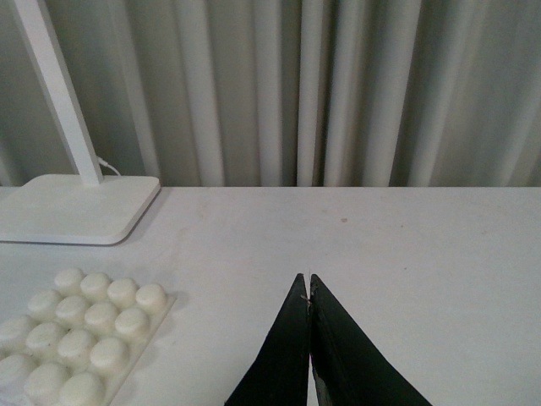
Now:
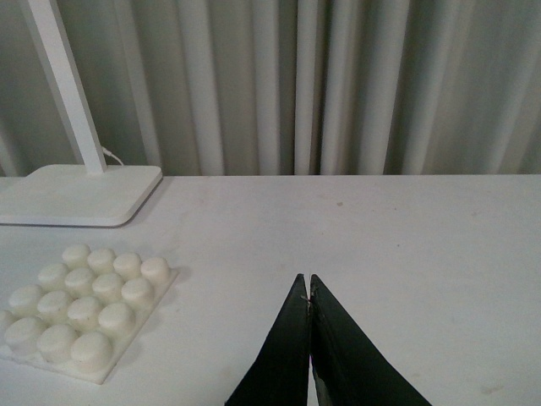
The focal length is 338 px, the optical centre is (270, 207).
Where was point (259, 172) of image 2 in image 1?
[260, 183]
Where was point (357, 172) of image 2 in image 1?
[362, 183]
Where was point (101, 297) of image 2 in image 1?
[93, 330]
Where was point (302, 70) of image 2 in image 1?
[305, 79]
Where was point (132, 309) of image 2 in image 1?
[126, 343]
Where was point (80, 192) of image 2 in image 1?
[75, 206]
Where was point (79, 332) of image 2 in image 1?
[70, 369]
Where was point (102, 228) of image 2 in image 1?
[98, 246]
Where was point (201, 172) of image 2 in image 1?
[201, 182]
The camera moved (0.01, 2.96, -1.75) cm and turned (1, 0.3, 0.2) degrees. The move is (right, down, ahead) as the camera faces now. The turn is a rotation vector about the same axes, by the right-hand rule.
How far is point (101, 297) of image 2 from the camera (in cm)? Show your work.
Same point in image 1: (93, 330)
Lens distortion: small
Without the rotation = (93, 330) rotated by (-1, -0.3, -0.2) degrees = (90, 338)
Shift in y = 338 − 297 = 41 px
Pixels from centre = 338 − 207 = 131 px
Depth = (focal length × move down − pixels from centre × move ahead) ÷ shift = (338 × 2.96 − 131 × (-1.75)) ÷ 41 = (1000.48 − (-229.25)) ÷ 41 = 1229.73 ÷ 41 = 30.0 cm
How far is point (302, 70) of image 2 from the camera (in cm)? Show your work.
Same point in image 1: (305, 79)
Lens distortion: small
Without the rotation = (305, 79) rotated by (-1, -0.3, -0.2) degrees = (303, 86)
Shift in y = 86 − 70 = 16 px
Pixels from centre = 86 − 207 = -121 px
Depth = (focal length × move down − pixels from centre × move ahead) ÷ shift = (338 × 2.96 − (-121) × (-1.75)) ÷ 16 = (1000.48 − 211.75) ÷ 16 = 788.73 ÷ 16 = 49.3 cm
